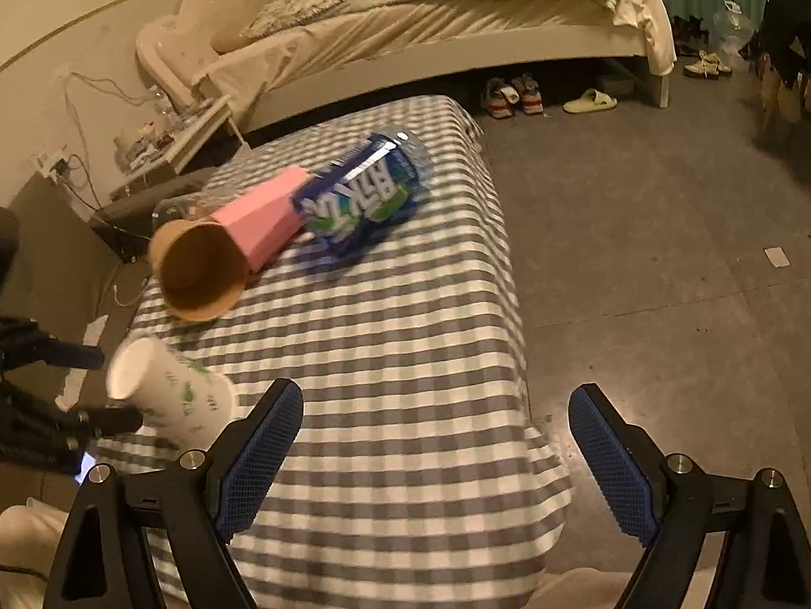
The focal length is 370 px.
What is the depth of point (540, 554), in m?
0.142
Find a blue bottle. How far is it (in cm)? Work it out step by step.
Pixel: (382, 176)
Opposite edges: (341, 158), (391, 219)
Size in pixels = sqrt((391 - 341)^2 + (219 - 158)^2) = 79 px
Actual size: about 6.3 cm
Depth = focal length * actual size / size in pixels = 370 * 6.3 / 79 = 29.5 cm
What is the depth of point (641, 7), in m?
0.936
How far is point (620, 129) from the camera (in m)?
1.213
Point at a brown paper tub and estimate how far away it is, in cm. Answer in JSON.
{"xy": [202, 273], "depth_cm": 31.9}
